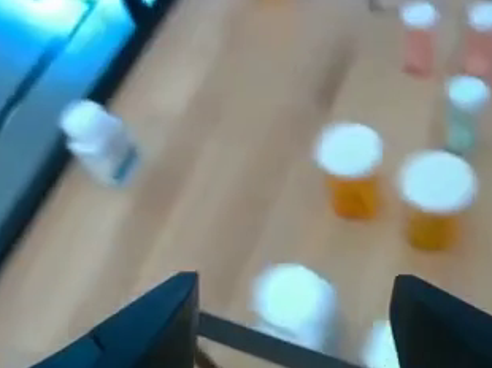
In the real world, the longest dimension of the small white bottle near <99, 141> is about 9.6 cm.
To fit around the white cap near <438, 183>, the fingers should spread 4.7 cm.
Comparing the small white bottle near <99, 141> and the white cap near <438, 183>, the more distant object is the small white bottle.
